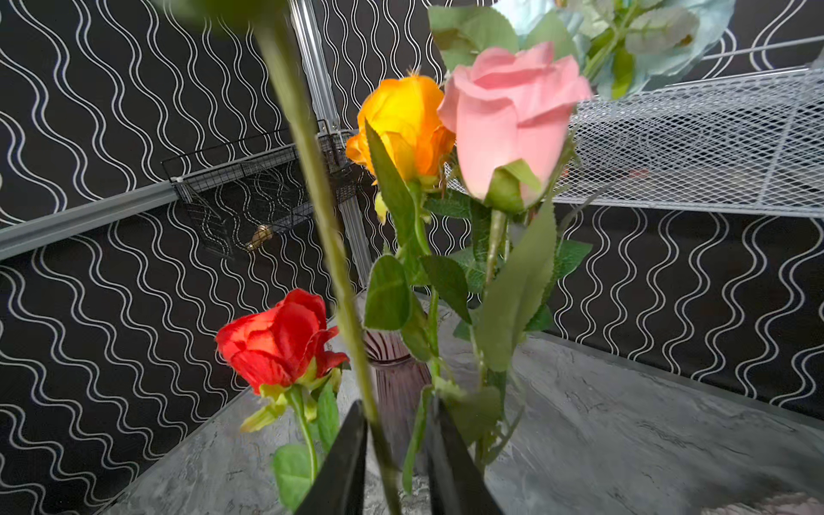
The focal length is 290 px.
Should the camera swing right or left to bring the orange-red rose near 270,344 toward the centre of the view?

left

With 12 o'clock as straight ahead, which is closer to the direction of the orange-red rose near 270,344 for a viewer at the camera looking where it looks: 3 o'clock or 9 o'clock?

9 o'clock

